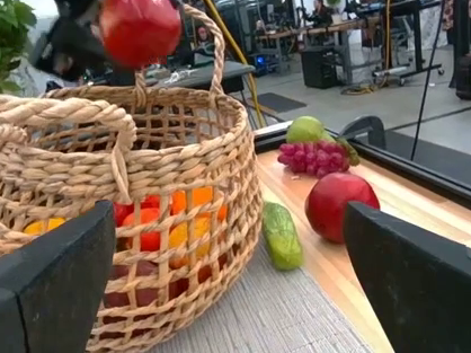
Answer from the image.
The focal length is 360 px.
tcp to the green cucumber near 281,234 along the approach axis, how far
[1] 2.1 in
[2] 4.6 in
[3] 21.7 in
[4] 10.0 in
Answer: [4]
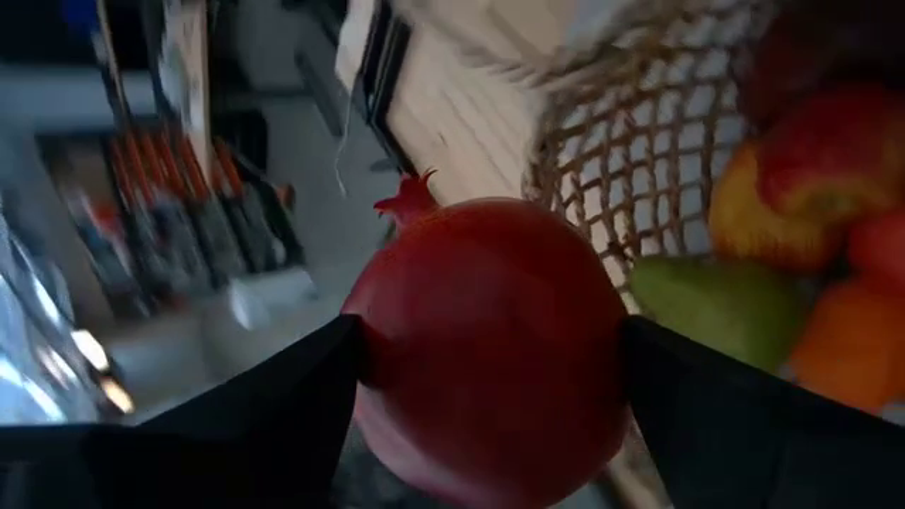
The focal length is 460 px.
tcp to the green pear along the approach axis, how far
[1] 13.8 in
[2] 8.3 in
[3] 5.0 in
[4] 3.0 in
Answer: [3]
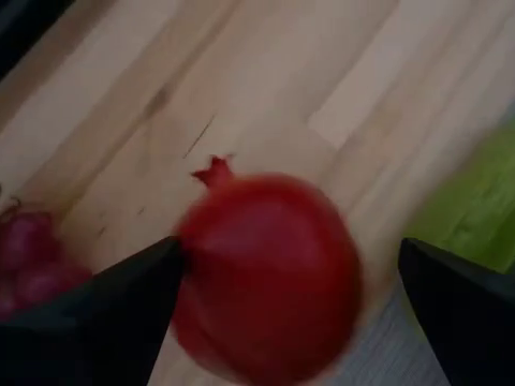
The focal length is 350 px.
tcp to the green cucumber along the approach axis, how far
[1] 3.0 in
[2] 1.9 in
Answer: [2]
